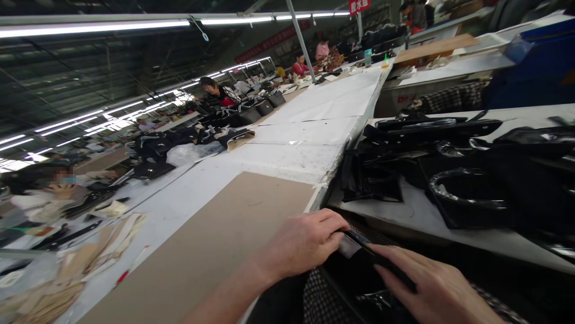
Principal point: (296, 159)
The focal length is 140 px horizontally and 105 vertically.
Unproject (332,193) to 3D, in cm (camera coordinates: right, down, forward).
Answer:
(14.8, 18.2, 57.3)

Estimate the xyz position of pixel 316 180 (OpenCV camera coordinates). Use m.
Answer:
(0.070, 0.092, 0.487)

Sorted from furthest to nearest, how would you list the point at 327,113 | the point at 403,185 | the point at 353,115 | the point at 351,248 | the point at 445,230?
1. the point at 327,113
2. the point at 353,115
3. the point at 403,185
4. the point at 445,230
5. the point at 351,248

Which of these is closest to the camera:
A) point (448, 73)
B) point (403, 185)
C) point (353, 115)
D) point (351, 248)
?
point (351, 248)

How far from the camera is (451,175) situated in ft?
1.27

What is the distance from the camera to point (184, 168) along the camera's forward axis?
101.9cm

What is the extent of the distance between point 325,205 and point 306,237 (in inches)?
15.83

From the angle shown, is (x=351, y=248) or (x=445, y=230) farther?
(x=445, y=230)

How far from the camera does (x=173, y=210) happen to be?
0.64m

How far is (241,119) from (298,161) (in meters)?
1.08

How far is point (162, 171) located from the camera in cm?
109.7

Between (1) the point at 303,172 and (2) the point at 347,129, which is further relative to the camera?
(2) the point at 347,129

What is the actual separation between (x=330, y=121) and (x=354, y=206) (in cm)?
65.7

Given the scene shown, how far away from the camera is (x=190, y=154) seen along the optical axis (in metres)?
0.98

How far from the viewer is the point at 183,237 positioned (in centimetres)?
48.5

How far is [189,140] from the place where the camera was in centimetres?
117.4

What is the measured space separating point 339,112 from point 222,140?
86.4 cm

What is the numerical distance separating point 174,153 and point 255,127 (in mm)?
636

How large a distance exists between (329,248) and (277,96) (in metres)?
1.86

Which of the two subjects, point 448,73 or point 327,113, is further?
point 448,73

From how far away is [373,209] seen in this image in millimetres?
470

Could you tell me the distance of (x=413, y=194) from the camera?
1.565 feet

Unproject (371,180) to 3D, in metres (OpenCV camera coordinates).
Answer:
(0.280, 0.099, 0.525)
